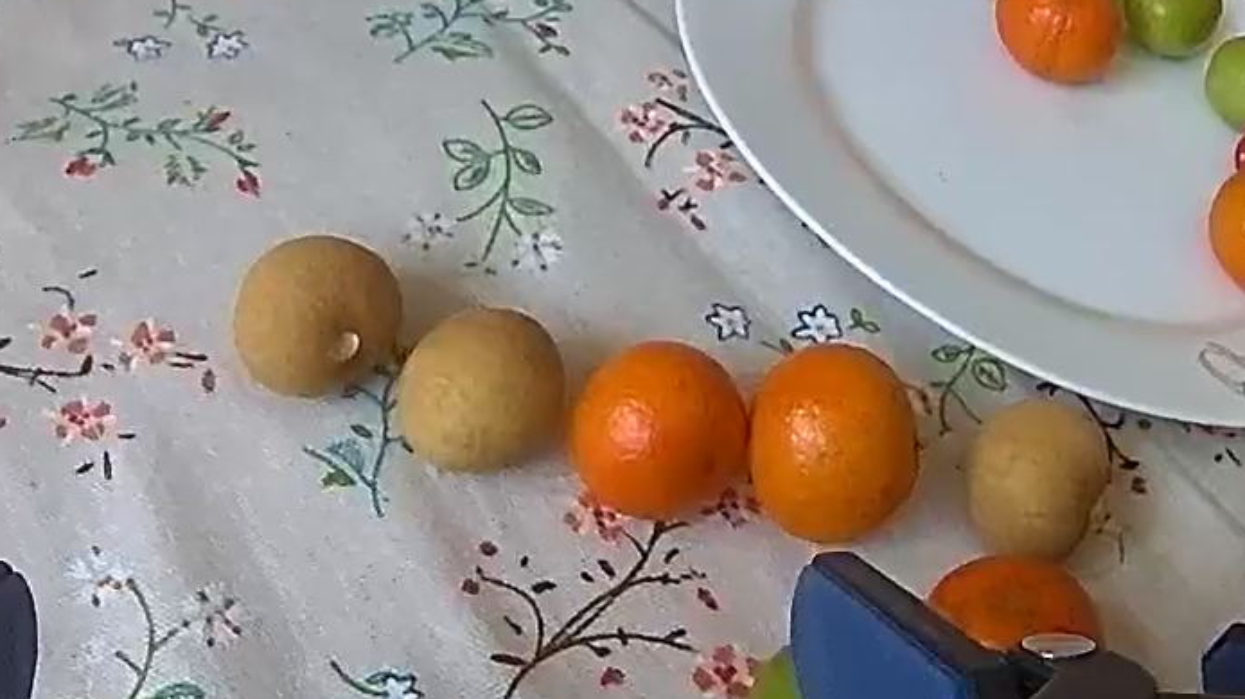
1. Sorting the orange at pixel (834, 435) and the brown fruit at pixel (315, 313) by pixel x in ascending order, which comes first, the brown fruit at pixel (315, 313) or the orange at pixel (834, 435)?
The brown fruit.
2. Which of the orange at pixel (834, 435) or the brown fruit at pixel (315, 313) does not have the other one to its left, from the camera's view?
The brown fruit.
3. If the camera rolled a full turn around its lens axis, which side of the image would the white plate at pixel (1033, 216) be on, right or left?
Right.
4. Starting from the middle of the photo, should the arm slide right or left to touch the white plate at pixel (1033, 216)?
Right.
